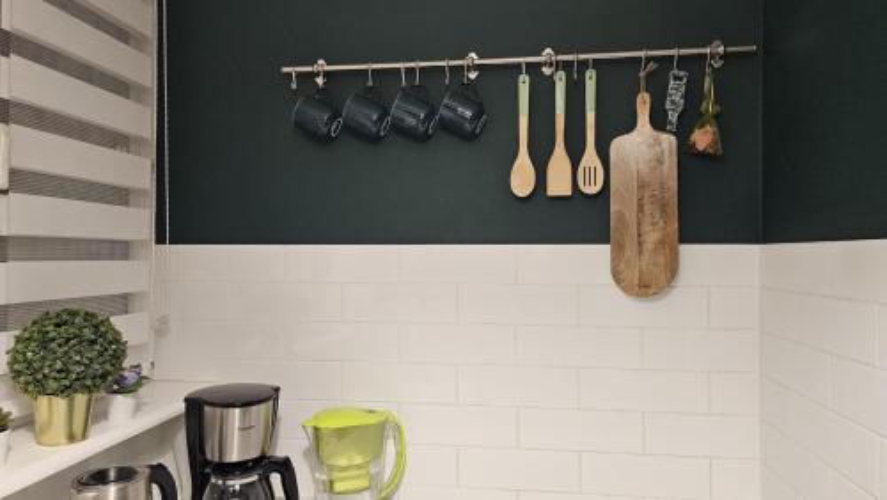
Q1. I'd like the distance from the camera to the black coffee maker lid. A rough figure will do.
A1. The camera is 2.1 metres from the black coffee maker lid.

Q2. i wonder if the gold planter pot is wider than 0.084 metres
(Y/N)
A2. Y.

Q3. the depth at the gold planter pot? A rough figure will do.
A3. The depth is 1.8 metres.

Q4. Looking at this picture, how long is the black coffee maker lid? A rough figure will do.
A4. Estimated 0.2 metres.

